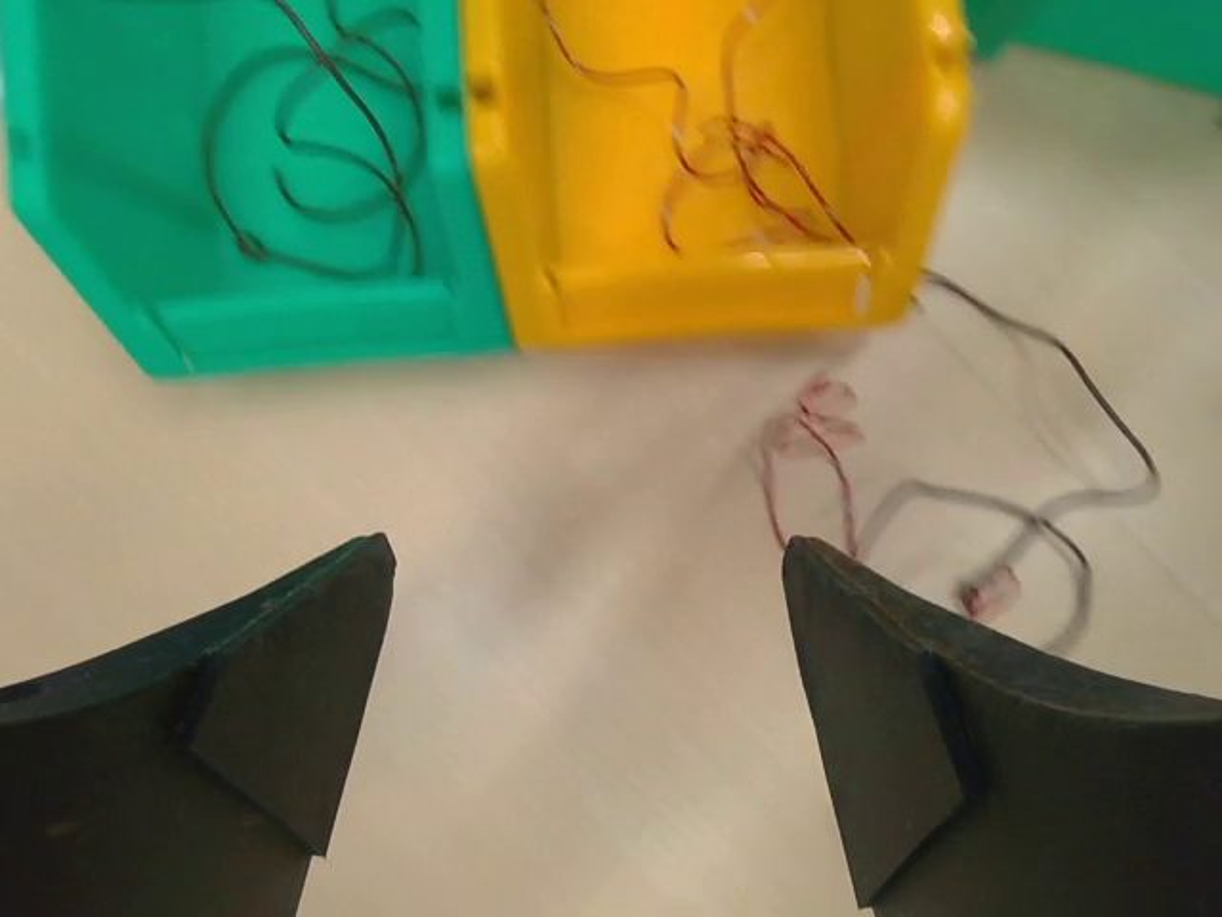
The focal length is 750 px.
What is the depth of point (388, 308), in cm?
21.7
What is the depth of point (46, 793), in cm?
6.1
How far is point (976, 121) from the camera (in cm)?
24.9
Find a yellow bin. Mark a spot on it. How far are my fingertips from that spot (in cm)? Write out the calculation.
Where the fingertips would meet: pixel (587, 550), depth ≈ 14.9 cm
Yellow bin: pixel (854, 81), depth ≈ 22.5 cm
Ahead = object depth - fingertip depth = 22.5 - 14.9 = 7.6 cm
Right of the fingertips ≈ 7.8 cm
Down from the fingertips ≈ -13.4 cm
Distance = sqrt(ahead^2 + right^2 + down^2) = sqrt(7.6^2 + 7.8^2 + (-13.4)^2) = 17.3 cm
